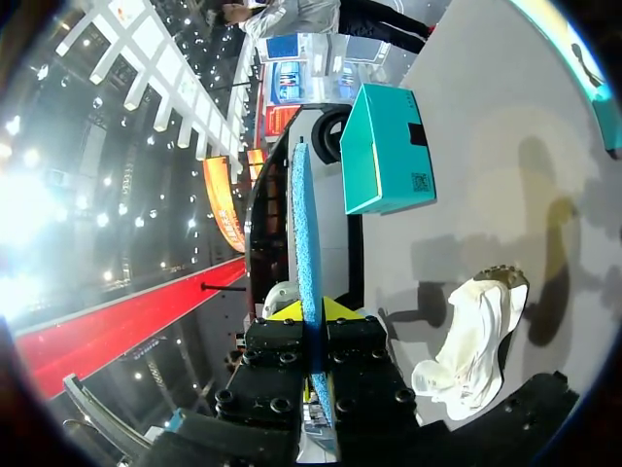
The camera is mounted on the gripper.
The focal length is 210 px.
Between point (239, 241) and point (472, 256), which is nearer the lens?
That's point (472, 256).
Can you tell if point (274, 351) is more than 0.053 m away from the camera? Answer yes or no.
Yes.
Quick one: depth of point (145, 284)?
3.80 m from the camera.
